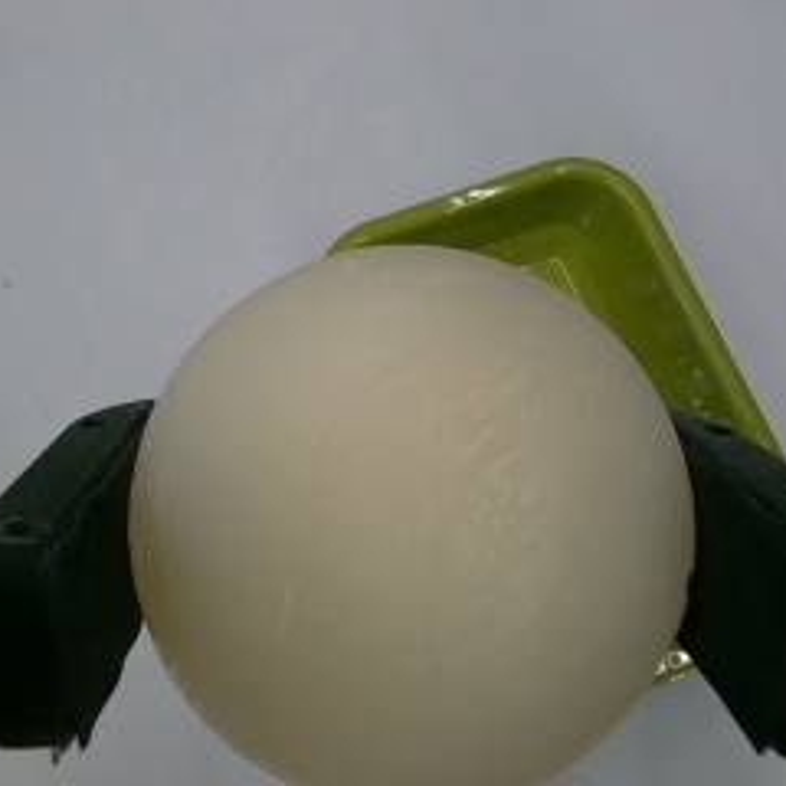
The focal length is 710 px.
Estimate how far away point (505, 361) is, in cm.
7.3
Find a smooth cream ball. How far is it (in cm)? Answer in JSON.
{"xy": [414, 545], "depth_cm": 6.7}
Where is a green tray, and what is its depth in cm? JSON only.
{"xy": [558, 221], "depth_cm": 20.4}
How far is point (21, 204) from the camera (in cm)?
24.1
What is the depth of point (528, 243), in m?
0.21
